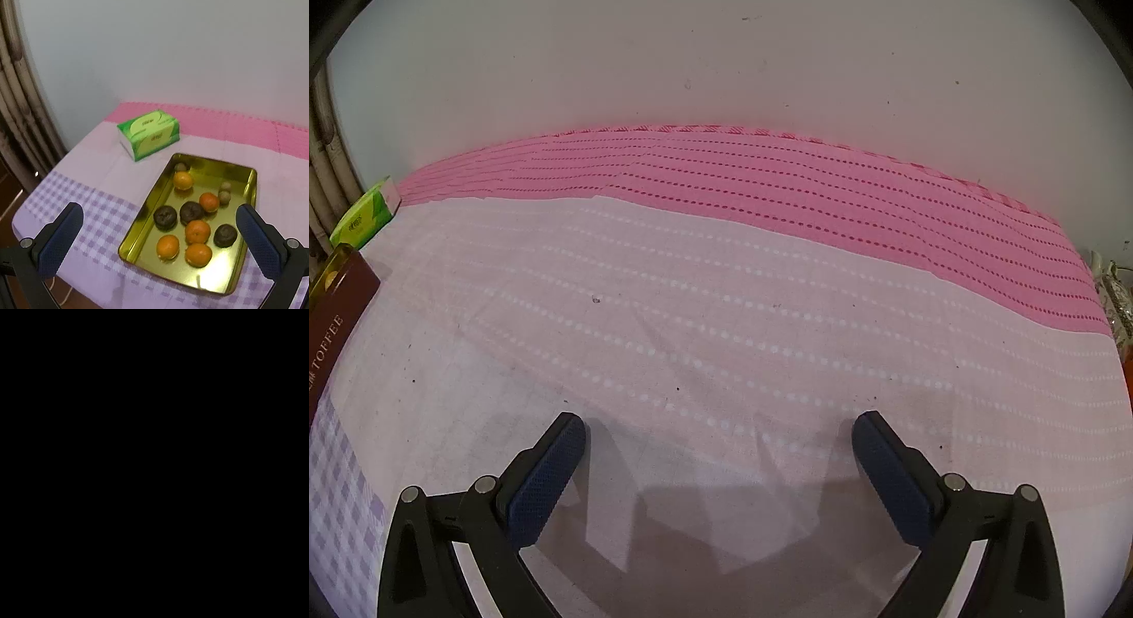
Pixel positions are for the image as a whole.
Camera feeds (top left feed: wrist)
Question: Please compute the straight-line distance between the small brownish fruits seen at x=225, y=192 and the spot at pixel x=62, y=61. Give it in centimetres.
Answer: The small brownish fruits seen at x=225, y=192 and the spot at pixel x=62, y=61 sit about 86.0 centimetres from each other.

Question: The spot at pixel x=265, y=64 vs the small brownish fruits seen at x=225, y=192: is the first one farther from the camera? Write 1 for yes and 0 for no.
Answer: 1

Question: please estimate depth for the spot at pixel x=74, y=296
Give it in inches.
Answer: Seen from the camera, the spot at pixel x=74, y=296 lies at a depth of 25.0 inches.

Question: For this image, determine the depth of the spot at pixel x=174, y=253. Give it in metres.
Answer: Relative to the camera, the spot at pixel x=174, y=253 sits at a depth of 0.246 metres.

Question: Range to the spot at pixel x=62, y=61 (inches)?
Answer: Measured from the camera, the spot at pixel x=62, y=61 is 27.7 inches away.

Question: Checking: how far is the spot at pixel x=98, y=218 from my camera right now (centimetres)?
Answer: The spot at pixel x=98, y=218 has a depth from the camera of 32.8 centimetres.

